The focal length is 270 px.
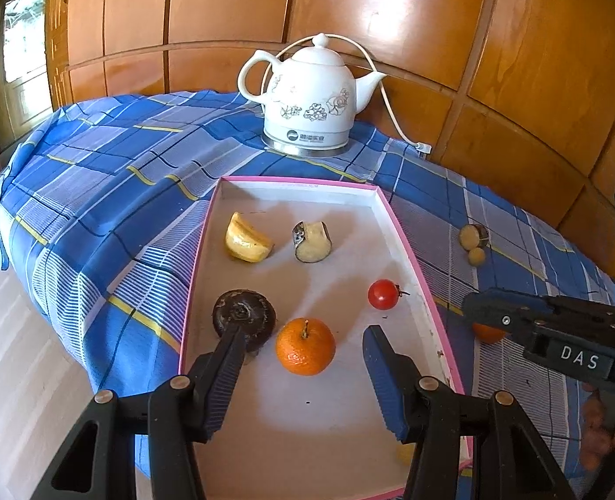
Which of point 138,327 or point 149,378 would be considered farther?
point 138,327

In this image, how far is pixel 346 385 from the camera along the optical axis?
17.6 cm

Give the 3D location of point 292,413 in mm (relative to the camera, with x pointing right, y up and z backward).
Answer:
(-10, -108, -156)

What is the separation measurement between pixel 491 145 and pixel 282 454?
620 millimetres

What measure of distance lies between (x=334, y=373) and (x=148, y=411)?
0.472 feet

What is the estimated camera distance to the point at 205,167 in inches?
13.29

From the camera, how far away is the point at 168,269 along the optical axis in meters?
0.21

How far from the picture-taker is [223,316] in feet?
0.57

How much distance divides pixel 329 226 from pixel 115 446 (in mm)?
271

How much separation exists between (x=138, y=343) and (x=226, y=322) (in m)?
0.08

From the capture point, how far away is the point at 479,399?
0.217ft

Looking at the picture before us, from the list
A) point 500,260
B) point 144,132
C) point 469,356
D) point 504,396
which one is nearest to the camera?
point 504,396

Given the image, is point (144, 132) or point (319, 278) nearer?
point (319, 278)

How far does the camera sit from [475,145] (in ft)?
1.51

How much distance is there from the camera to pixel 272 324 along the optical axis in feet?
0.60

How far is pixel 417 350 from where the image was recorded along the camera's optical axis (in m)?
0.20

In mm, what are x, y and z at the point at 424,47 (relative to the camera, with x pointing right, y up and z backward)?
(227, 394, -376)
